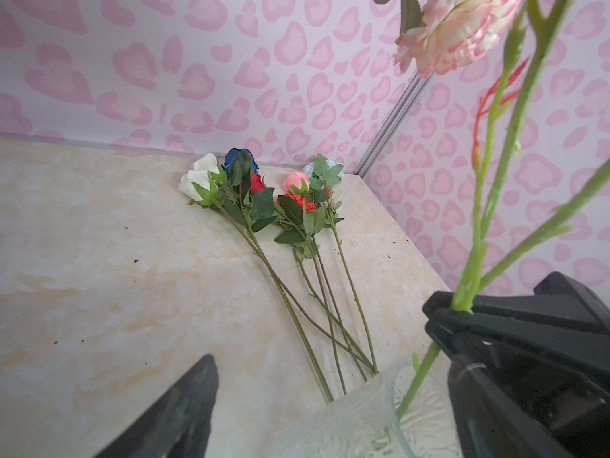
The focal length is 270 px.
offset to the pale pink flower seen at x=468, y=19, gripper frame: 67 mm to the right, 108 mm up, 91 mm forward
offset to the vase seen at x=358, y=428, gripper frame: 20 mm to the right, 109 mm down, 39 mm forward
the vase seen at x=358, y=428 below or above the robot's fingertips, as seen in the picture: below
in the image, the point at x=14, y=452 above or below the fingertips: below
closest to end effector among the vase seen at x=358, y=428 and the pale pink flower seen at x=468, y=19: vase
